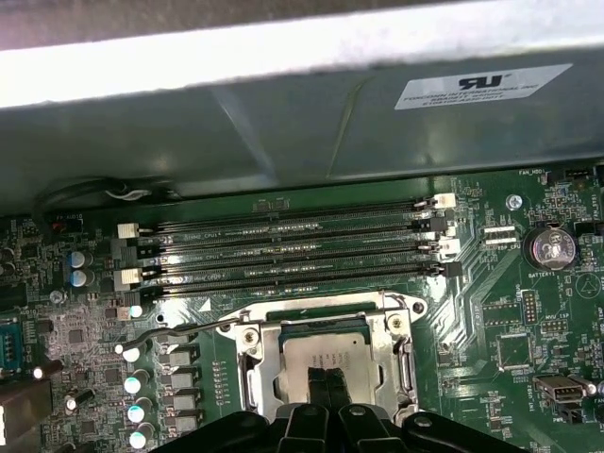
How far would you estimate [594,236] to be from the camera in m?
0.181

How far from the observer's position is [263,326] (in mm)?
172

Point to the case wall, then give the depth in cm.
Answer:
[302, 132], 9.9 cm

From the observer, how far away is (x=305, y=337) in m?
0.174

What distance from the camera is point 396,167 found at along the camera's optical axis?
16.3 centimetres

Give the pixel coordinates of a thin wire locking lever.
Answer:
[152, 334]

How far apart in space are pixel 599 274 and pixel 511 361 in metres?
0.061

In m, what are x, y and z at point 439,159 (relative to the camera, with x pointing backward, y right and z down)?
(-0.150, 0.055, -0.029)

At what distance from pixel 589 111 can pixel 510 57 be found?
5.8cm

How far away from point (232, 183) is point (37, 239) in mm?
105

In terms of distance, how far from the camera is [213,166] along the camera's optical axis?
139 millimetres

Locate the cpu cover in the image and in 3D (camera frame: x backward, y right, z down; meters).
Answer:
[252,378], at (-0.172, -0.023, 0.068)

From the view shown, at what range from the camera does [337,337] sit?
0.173 m

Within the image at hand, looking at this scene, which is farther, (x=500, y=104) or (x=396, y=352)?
(x=396, y=352)

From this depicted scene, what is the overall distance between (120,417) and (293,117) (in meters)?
0.175

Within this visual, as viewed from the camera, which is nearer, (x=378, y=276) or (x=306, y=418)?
(x=306, y=418)

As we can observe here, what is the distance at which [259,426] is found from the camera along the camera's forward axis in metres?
0.100

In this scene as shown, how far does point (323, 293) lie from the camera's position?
7.11 inches

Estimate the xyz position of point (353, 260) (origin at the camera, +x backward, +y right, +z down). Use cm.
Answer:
(-18.0, 2.5, 1.4)
